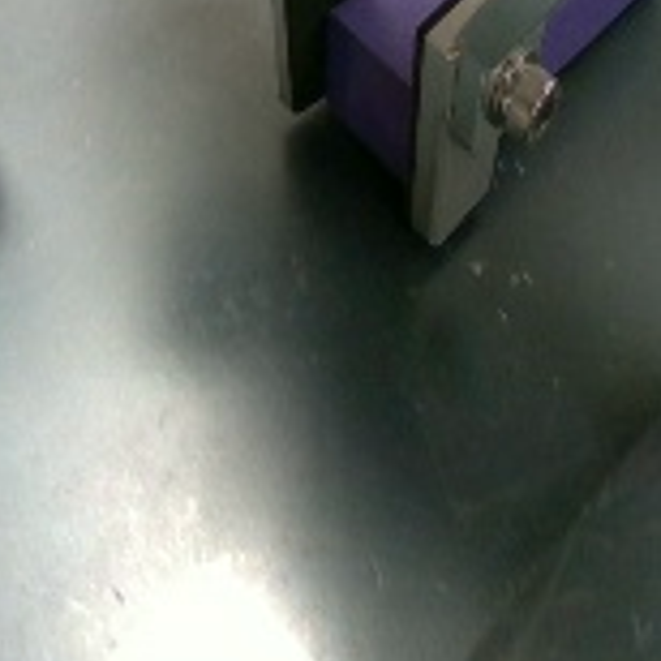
Input: Tell me the distance from the camera to point (36, 105).
(A) 161 millimeters (B) 41 millimeters (C) 21 millimeters (D) 81 millimeters
Output: A
Input: How far back from the lens is point (259, 495)?
(A) 396 millimeters (B) 218 millimeters (C) 120 millimeters (D) 66 millimeters
Output: C
Input: Is point (40, 148) or is point (263, 401) the farther one from the camera?
(A) point (40, 148) (B) point (263, 401)
Output: A
